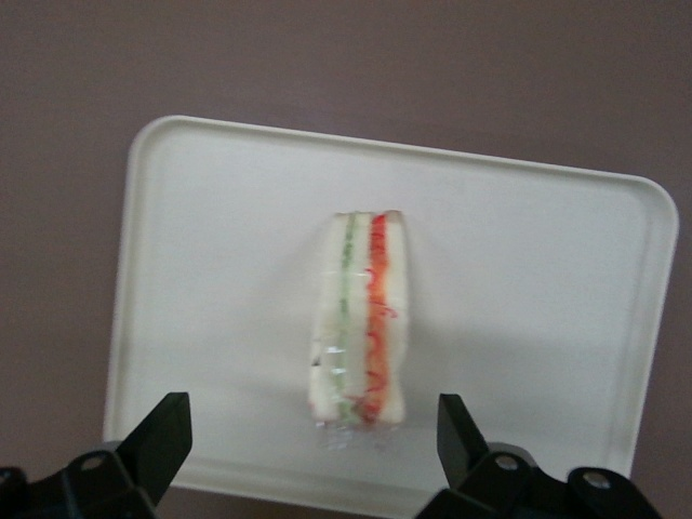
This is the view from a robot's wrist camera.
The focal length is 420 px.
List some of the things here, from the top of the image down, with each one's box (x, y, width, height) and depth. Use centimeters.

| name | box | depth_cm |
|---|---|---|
| white plastic tray | [105, 117, 573, 400] | 29.7 |
| wrapped sandwich | [309, 211, 100, 215] | 24.3 |

